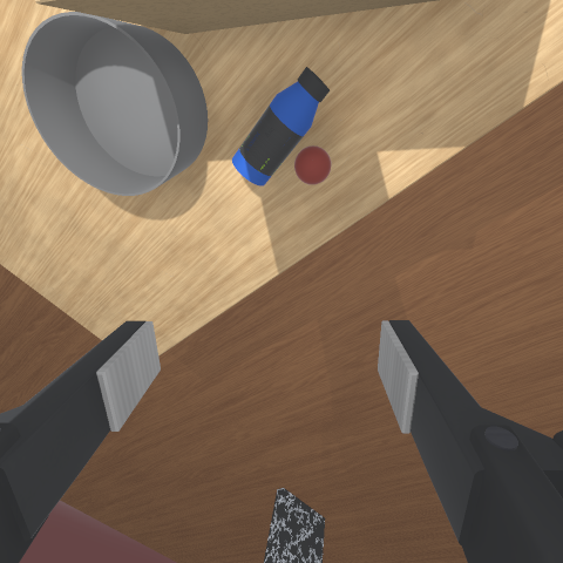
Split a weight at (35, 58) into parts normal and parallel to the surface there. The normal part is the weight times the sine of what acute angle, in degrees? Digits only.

1

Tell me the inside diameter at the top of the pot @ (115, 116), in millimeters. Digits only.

148

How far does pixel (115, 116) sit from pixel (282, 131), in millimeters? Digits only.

202

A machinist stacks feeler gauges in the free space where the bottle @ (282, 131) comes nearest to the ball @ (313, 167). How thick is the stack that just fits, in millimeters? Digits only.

7

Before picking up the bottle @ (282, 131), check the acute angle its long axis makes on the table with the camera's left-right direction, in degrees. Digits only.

51

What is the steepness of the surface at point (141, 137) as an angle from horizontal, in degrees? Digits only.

0

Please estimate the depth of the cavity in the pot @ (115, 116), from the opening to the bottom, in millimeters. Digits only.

65

